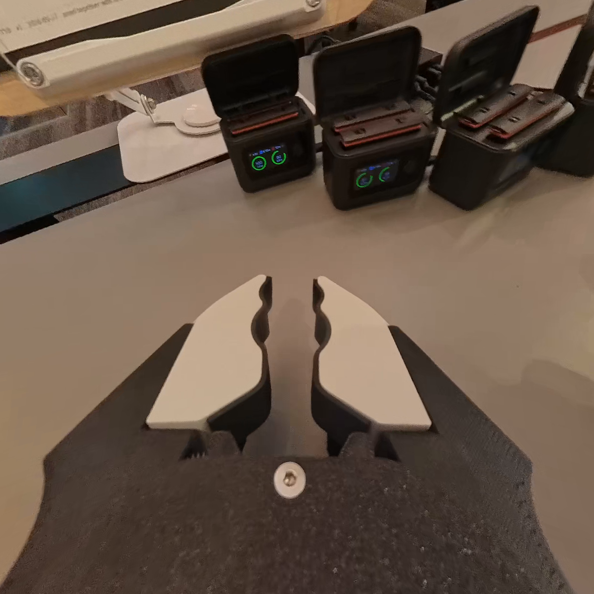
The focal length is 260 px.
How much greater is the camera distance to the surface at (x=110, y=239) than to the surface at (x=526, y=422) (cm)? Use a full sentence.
The depth gap between the surface at (x=526, y=422) and the farther surface at (x=110, y=239) is 10.4 cm.
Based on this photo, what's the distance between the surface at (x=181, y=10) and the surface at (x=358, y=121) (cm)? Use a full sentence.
In the real scene, the surface at (x=181, y=10) and the surface at (x=358, y=121) are separated by 13.8 cm, point to point.
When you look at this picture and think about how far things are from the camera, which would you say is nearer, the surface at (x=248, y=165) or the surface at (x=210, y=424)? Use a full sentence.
From the camera's viewpoint, the closer of the surface at (x=248, y=165) and the surface at (x=210, y=424) is the surface at (x=210, y=424).
